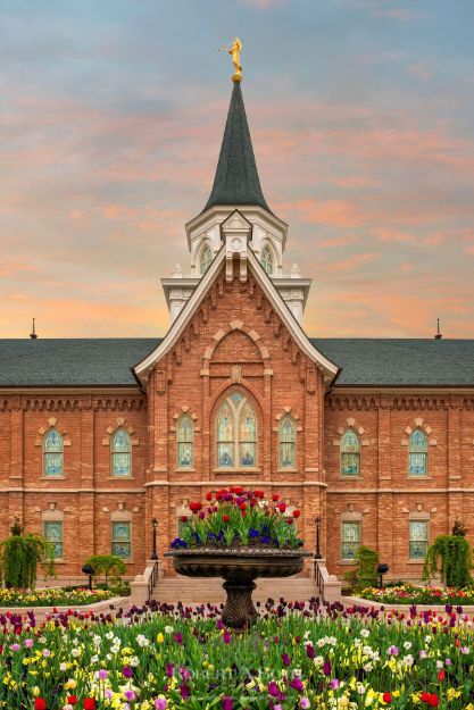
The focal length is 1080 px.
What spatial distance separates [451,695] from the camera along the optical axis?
36.8ft

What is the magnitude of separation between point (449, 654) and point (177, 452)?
27.5 meters

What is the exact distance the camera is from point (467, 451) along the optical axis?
43.4m

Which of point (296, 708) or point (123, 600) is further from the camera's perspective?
point (123, 600)

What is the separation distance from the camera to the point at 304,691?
10969 millimetres

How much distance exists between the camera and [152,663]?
38.6 ft

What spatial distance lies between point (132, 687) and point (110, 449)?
32.5 metres

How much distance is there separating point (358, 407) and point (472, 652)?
101 ft

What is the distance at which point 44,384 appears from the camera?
4269cm

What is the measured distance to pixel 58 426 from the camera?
142 ft

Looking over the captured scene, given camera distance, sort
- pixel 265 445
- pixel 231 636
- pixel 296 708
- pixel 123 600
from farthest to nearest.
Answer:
1. pixel 265 445
2. pixel 123 600
3. pixel 231 636
4. pixel 296 708

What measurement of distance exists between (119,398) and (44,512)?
17.9 ft

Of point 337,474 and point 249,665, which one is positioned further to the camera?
point 337,474

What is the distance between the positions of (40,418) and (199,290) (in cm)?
906

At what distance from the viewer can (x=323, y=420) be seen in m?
41.4

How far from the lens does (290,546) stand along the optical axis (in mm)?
17641

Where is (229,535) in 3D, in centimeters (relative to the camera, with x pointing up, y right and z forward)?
(-287, -13, 1709)

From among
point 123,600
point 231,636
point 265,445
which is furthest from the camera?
point 265,445

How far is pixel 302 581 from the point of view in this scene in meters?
35.9

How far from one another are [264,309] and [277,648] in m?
27.9

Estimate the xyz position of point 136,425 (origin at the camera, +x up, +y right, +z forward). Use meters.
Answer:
(-2.82, -4.01, 43.16)

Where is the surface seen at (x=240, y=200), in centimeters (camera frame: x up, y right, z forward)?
(738, 16, 5141)

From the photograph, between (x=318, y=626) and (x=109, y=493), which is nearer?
(x=318, y=626)
